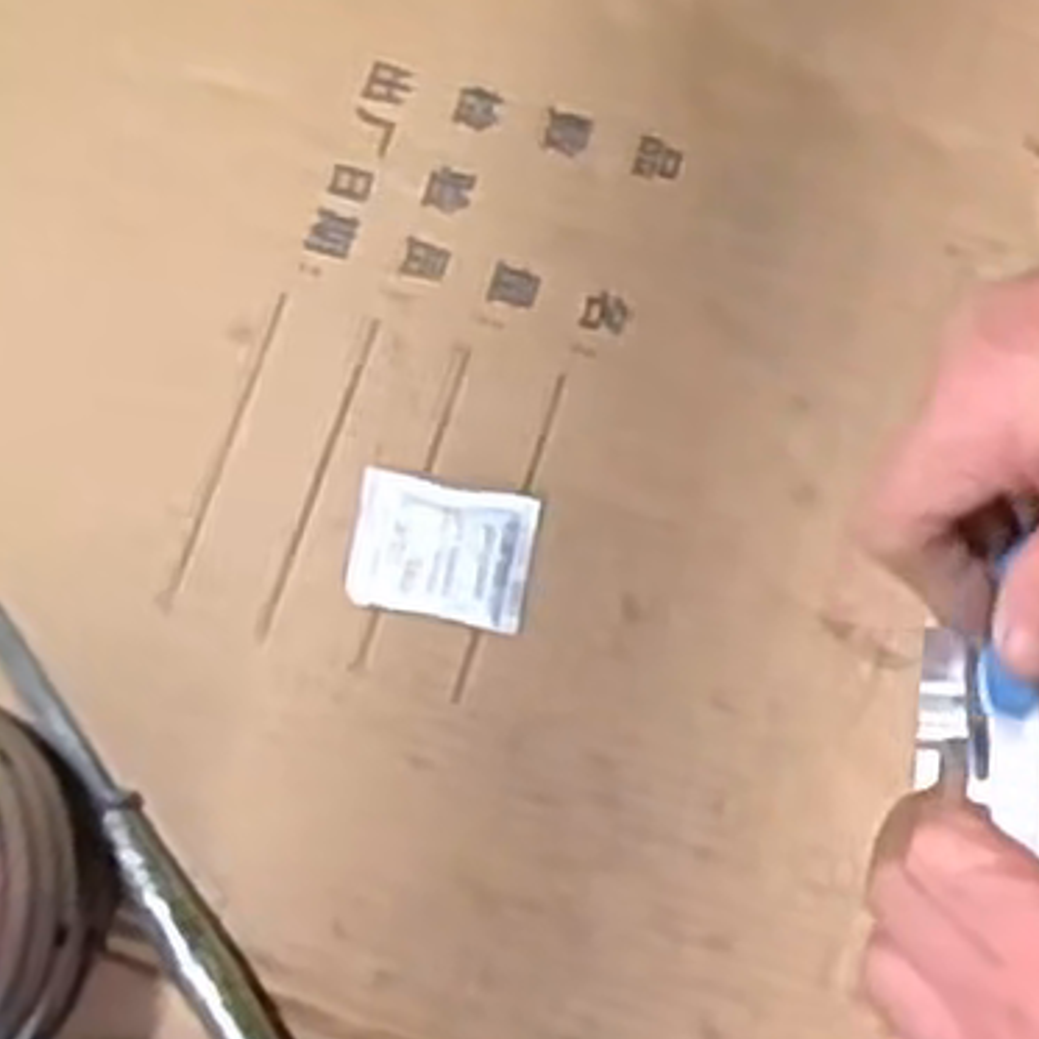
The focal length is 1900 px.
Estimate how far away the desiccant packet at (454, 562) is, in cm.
62.1
